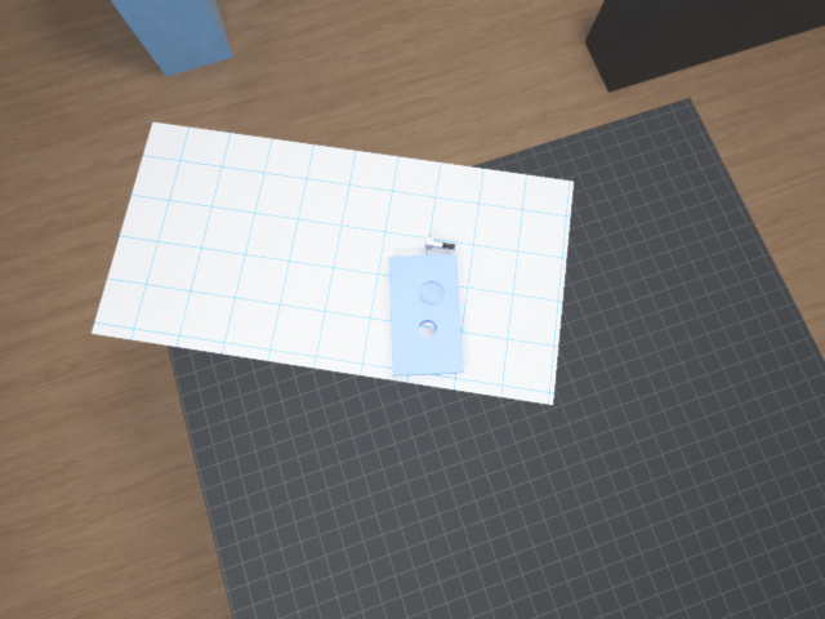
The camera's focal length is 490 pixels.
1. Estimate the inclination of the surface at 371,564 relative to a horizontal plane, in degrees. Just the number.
0
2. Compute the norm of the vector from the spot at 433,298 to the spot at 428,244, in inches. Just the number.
3
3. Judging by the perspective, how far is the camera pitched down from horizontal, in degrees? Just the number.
78
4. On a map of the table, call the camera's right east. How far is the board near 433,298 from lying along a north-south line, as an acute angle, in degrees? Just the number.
3
